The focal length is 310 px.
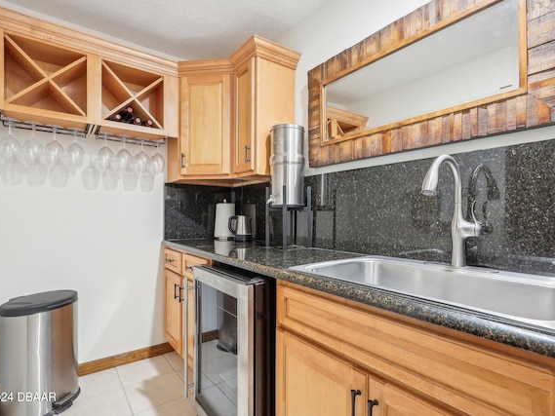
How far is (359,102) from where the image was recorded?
5.48ft

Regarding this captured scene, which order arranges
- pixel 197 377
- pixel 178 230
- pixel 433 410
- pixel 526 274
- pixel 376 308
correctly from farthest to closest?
1. pixel 178 230
2. pixel 197 377
3. pixel 526 274
4. pixel 376 308
5. pixel 433 410

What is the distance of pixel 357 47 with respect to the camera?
1.65 m

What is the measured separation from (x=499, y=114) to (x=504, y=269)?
0.57 meters

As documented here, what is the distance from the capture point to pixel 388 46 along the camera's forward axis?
1487 mm

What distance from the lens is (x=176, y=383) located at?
2114mm

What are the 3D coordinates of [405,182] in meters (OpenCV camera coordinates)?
(0.61, -0.12, 1.42)

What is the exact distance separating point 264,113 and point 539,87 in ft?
4.68

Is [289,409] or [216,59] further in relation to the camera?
[216,59]

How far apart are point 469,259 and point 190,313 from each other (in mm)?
1562

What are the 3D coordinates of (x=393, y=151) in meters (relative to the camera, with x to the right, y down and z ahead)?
(0.57, -0.27, 1.46)

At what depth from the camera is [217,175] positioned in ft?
7.53

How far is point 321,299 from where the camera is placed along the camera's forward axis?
100 cm

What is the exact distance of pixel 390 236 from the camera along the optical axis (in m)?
1.47

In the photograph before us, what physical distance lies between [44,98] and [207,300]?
1781 millimetres

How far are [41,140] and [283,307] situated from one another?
2.02m

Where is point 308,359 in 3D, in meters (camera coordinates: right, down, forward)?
(0.11, 0.52, 1.04)

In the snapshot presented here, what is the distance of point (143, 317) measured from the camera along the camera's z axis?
2479mm

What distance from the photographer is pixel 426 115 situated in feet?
4.37

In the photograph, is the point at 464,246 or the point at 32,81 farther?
the point at 32,81

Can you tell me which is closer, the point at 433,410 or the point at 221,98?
the point at 433,410

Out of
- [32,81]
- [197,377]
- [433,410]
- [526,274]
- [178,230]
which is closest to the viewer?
[433,410]

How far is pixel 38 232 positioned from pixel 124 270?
1.98 feet
